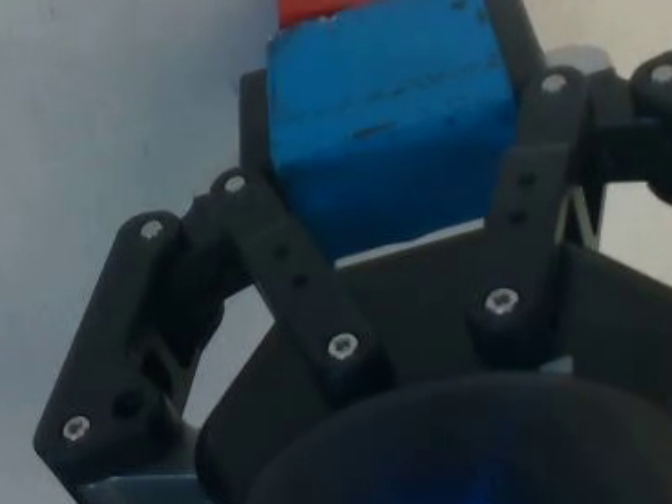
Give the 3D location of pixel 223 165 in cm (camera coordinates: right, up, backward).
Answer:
(-3.6, 2.8, -35.2)

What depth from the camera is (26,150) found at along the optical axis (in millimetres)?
345

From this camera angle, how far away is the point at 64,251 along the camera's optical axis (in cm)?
37.4

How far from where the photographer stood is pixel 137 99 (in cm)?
33.4

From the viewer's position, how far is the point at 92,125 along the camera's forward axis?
340mm

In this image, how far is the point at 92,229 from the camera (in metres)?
0.368

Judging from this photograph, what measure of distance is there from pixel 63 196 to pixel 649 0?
18.9 cm

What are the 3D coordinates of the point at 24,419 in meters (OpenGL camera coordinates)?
(-0.122, -0.066, -0.432)

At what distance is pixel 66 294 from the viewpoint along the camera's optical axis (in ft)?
1.272

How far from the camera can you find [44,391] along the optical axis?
0.421 m

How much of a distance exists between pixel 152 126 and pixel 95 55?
0.030 meters

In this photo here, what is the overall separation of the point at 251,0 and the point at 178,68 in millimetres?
31

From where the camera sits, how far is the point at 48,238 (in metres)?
0.370

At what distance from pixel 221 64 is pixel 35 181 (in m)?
0.076

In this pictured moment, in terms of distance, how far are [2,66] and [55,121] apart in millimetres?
24

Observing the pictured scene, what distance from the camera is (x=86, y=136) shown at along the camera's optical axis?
0.343 m

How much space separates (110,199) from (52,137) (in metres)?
0.029

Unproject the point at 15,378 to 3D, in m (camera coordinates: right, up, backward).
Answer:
(-0.122, -0.048, -0.416)

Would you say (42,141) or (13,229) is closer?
(42,141)
